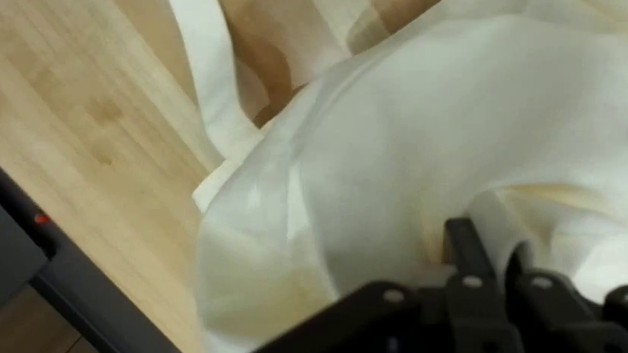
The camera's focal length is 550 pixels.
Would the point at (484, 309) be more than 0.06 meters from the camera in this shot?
Yes.

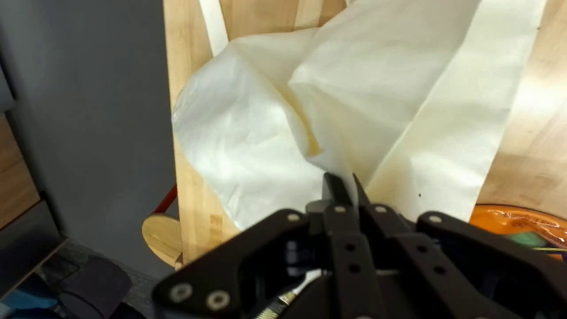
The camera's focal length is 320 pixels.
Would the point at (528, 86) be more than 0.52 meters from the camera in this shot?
No.

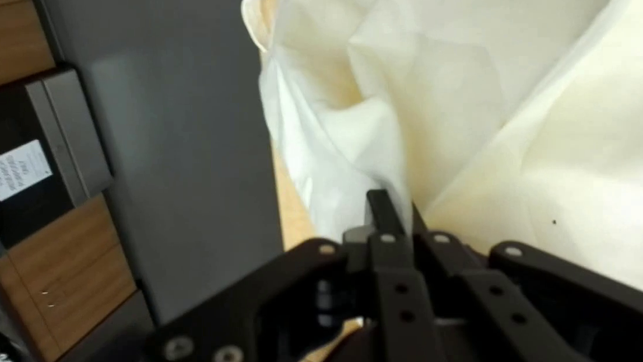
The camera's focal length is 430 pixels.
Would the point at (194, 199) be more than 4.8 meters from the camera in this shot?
No.

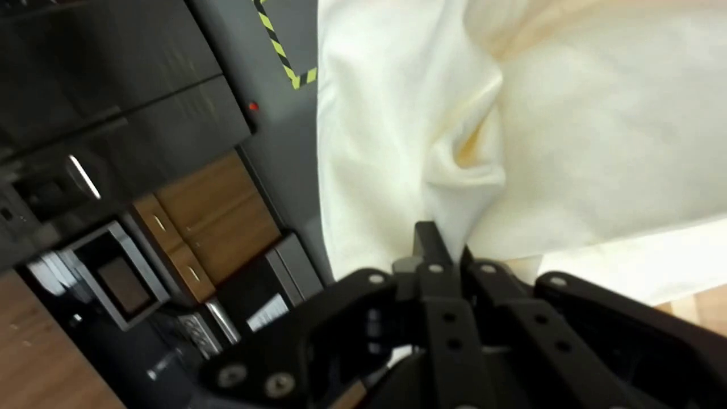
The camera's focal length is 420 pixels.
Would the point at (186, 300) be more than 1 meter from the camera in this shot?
Yes.

